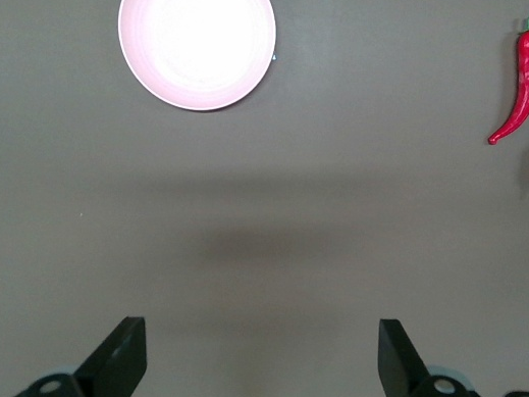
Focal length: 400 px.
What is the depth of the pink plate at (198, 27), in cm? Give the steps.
Real span ≈ 19.6 cm
Edges: (118, 28), (274, 28)
Span in the image = 274 - 118 = 156 px
Distance = focal length * real span / span in the image = 400 * 19.6 / 156 = 50.3 cm
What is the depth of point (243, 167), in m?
0.56
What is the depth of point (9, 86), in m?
0.52
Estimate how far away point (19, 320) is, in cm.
58.3
